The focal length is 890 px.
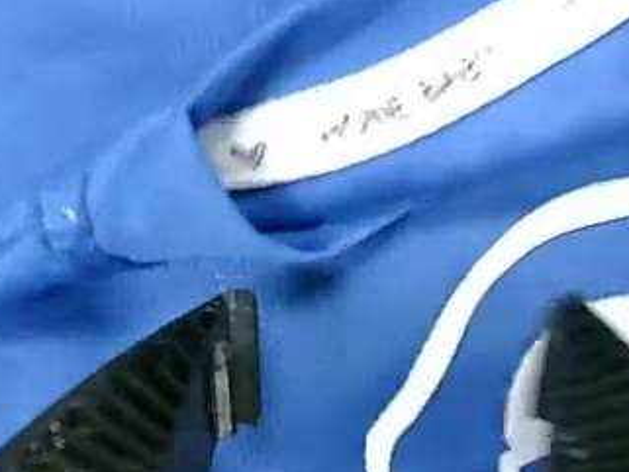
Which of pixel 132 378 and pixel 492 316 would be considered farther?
pixel 492 316

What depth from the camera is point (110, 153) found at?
12.6cm

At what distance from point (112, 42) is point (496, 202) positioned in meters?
0.061

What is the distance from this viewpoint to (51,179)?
13.1 cm

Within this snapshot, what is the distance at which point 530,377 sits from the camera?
0.132m

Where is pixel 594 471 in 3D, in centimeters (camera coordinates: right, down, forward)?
(2.9, 2.4, 9.6)

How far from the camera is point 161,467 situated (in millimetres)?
96

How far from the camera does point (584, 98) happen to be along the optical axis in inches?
4.86

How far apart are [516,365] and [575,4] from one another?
0.171 feet

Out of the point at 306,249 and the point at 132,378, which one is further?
the point at 306,249

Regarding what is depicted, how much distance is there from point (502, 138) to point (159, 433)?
0.061m

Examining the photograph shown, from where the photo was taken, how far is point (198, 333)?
11.8 centimetres

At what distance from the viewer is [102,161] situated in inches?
4.97

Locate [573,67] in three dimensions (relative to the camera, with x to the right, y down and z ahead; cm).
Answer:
(3.6, -2.3, 12.3)

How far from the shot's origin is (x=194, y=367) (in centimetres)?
11.2

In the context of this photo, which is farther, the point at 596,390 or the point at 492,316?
the point at 492,316

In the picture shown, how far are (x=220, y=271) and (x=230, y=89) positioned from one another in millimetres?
27

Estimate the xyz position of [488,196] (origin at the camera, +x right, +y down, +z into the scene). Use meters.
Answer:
(0.025, -0.006, 0.130)

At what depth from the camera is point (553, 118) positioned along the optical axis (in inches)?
4.88

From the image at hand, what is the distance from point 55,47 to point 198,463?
63 millimetres

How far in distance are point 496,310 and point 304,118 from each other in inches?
1.55
